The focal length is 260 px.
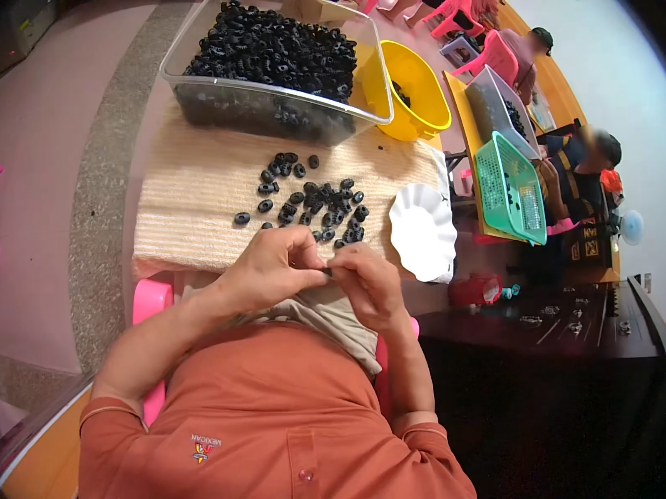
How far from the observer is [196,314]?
0.760ft

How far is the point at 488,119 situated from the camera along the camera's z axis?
67.0 cm

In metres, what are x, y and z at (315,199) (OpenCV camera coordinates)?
(-0.027, -0.078, 0.390)

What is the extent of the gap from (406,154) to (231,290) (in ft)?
1.450

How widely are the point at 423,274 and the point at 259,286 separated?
1.064 ft

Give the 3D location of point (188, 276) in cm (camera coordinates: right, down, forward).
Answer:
(-21.5, 4.0, 33.8)

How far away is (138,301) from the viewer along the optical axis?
26.3 centimetres

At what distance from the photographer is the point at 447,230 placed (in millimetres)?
518

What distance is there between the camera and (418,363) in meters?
0.340

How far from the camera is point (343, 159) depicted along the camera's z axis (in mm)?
431

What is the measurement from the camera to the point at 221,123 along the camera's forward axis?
1.061 ft

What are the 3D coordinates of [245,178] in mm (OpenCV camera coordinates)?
(-129, -106, 354)

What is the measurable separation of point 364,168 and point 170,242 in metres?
0.344

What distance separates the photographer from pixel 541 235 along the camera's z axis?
704mm

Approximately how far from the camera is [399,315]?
0.982 ft

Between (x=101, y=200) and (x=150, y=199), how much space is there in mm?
634
